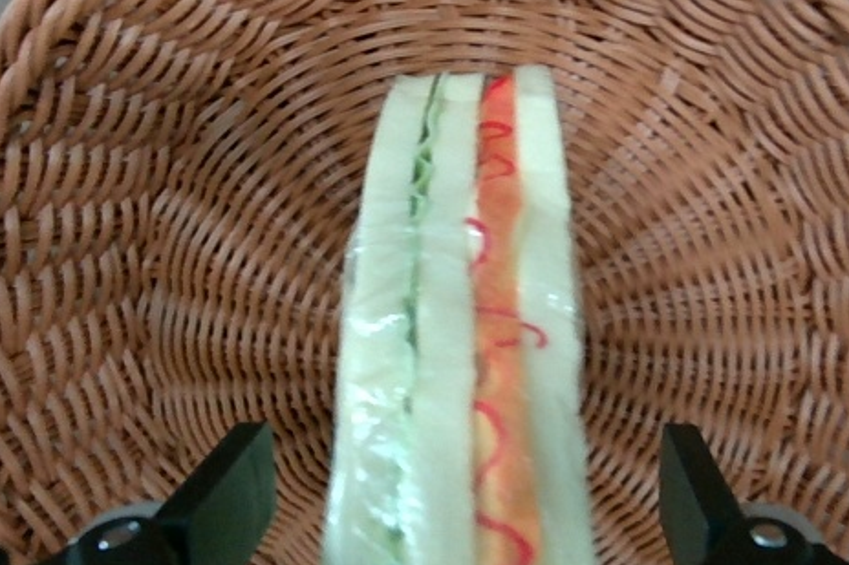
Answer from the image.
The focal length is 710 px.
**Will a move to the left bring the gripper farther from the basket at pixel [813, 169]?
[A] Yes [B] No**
A

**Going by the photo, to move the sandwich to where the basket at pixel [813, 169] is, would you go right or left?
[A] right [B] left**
A

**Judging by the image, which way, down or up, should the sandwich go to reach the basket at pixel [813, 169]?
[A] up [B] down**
A

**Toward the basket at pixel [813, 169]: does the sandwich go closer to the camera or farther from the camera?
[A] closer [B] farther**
B

